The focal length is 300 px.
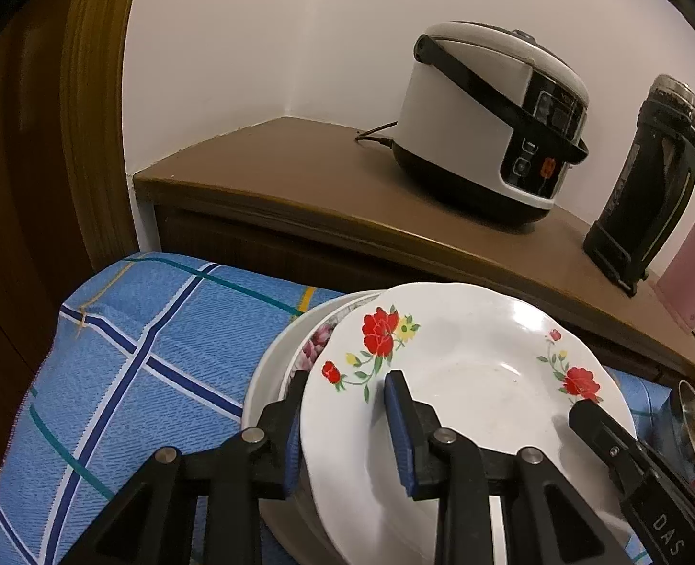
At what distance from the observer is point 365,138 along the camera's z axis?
42.9cm

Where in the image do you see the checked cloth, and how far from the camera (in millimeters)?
[128,357], 132 millimeters

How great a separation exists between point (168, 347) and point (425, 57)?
315 mm

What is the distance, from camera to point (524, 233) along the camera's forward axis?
11.31 inches

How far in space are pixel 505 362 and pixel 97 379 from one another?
239 millimetres

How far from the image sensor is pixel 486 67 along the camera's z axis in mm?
181

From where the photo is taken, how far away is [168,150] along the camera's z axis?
26.0 cm

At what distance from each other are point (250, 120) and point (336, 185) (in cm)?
27.4

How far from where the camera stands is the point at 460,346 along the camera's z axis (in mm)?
155

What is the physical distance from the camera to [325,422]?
9.2 centimetres

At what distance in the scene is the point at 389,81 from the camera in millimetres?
462

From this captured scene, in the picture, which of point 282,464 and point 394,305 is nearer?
point 282,464

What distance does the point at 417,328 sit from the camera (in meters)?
0.15

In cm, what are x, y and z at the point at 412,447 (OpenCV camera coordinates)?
(1.8, 4.6, 7.1)

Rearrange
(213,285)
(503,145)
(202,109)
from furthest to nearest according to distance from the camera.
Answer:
(202,109) → (503,145) → (213,285)

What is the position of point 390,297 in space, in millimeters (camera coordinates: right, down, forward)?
(21, 7, 146)

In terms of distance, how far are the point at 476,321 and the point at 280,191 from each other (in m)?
0.18

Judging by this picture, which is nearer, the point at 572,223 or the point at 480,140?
the point at 480,140
